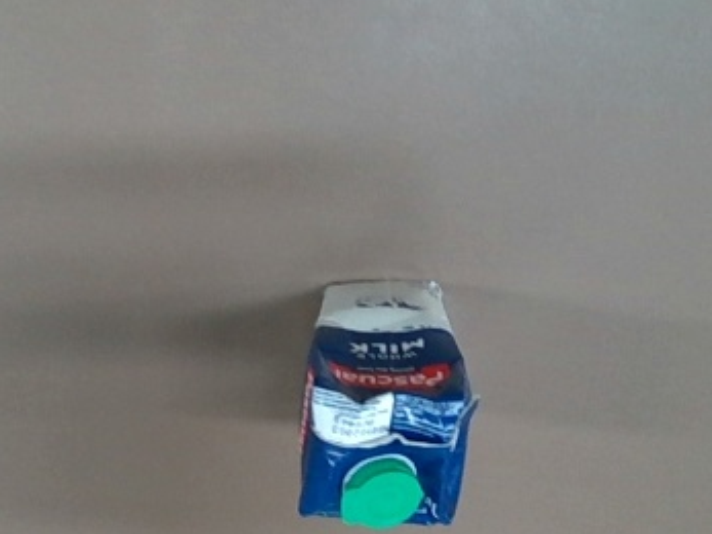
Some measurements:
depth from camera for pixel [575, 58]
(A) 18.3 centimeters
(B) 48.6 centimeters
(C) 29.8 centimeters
(B) 48.6 centimeters

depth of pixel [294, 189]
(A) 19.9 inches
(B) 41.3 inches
(A) 19.9 inches

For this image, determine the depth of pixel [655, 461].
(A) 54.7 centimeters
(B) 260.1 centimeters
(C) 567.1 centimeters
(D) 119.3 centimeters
(A) 54.7 centimeters

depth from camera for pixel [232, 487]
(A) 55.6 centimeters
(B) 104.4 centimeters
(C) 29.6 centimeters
(A) 55.6 centimeters

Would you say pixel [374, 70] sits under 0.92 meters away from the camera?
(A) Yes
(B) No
(A) Yes

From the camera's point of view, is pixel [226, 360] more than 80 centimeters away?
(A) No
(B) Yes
(A) No

